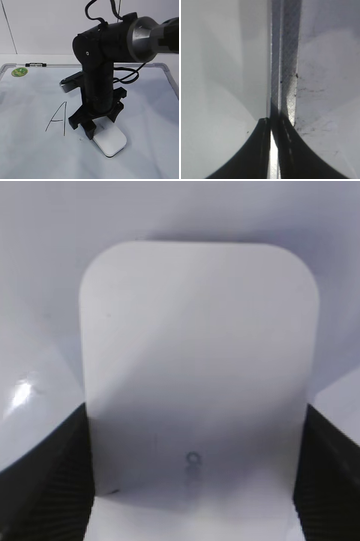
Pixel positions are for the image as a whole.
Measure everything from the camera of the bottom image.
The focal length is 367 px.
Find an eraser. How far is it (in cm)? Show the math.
Position in the image: (199, 345)
Edge pixels: (85, 390), (306, 390)
Size in the image = 306 - 85 = 221 px
Physical size ≈ 6.0 cm
Distance from the camera = focal length × physical size / size in the image = 367 × 6.0 / 221 = 10.0 cm
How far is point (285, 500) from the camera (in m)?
0.109
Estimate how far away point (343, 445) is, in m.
0.089
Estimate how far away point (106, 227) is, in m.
0.113
